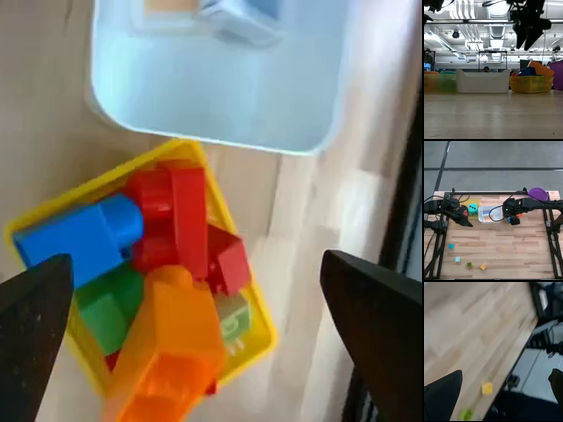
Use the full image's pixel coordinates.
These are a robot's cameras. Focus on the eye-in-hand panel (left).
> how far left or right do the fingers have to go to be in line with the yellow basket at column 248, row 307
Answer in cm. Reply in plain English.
The lateral offset of the yellow basket at column 248, row 307 from the gripper fingertips is 4.0 cm right.
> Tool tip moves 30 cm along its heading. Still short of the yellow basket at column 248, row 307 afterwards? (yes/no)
No.
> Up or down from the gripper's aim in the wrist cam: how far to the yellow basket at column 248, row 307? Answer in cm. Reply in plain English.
In the gripper's frame, the yellow basket at column 248, row 307 sits relative to its pointing line, up or down, at 9.1 cm down.
